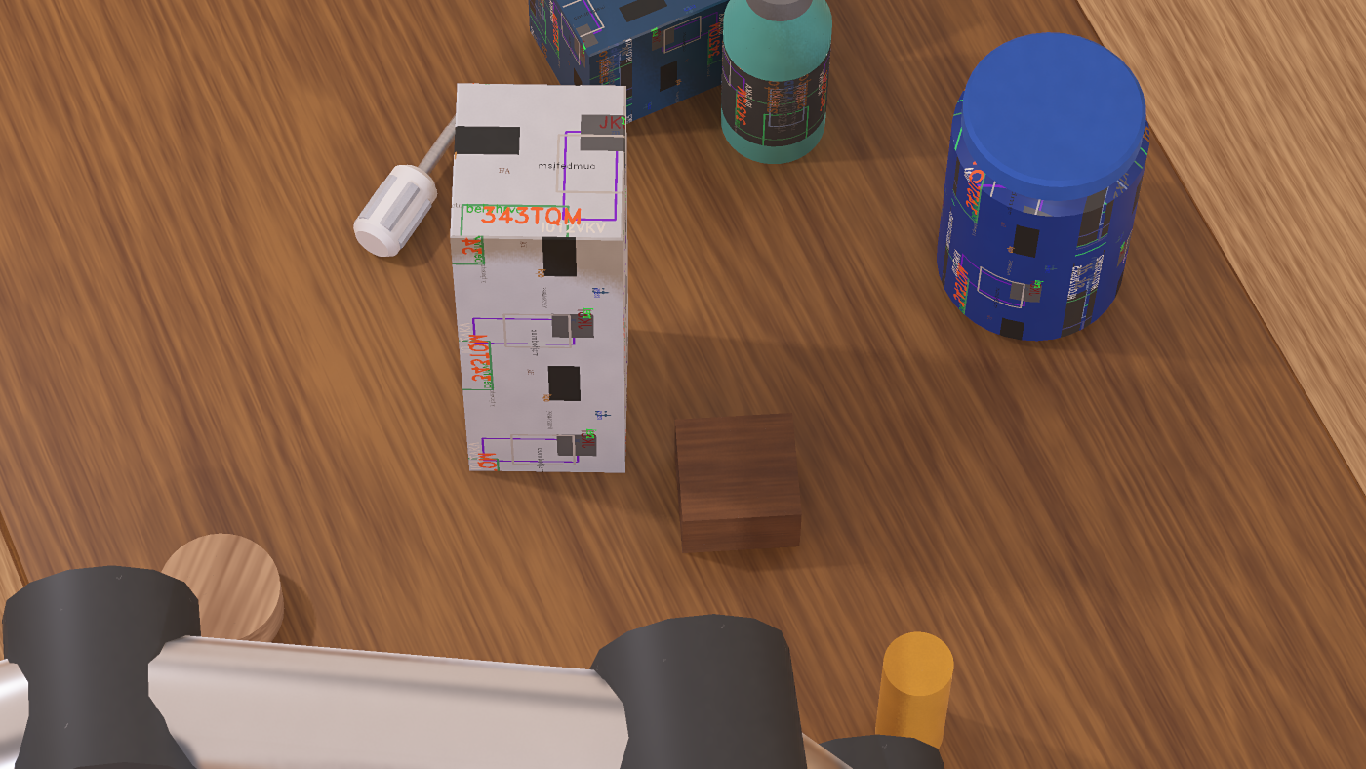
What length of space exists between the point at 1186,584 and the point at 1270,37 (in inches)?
49.16

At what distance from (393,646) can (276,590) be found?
0.056m

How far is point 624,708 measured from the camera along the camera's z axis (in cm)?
135.5

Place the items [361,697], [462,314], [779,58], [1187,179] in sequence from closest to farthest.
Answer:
[361,697]
[462,314]
[779,58]
[1187,179]

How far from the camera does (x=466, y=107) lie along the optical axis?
64.19 inches

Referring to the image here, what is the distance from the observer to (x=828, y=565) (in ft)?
5.757

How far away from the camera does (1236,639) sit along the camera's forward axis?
1.739 meters

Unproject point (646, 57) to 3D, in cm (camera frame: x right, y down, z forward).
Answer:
(-1.6, -14.6, 182.1)

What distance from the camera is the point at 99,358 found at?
5.910 feet

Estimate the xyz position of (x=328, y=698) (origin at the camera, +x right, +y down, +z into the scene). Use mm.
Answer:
(-120, 106, 1373)

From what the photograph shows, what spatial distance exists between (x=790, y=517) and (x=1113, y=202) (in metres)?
0.191

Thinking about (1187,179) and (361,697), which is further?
(1187,179)

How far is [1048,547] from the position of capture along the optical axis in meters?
1.760

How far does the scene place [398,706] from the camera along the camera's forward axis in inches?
53.85

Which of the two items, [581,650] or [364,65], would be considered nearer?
[581,650]

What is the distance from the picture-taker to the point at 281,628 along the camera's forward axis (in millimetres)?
1738

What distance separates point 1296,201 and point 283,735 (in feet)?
5.313

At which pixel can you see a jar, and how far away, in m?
(1042,185), 1.695 m
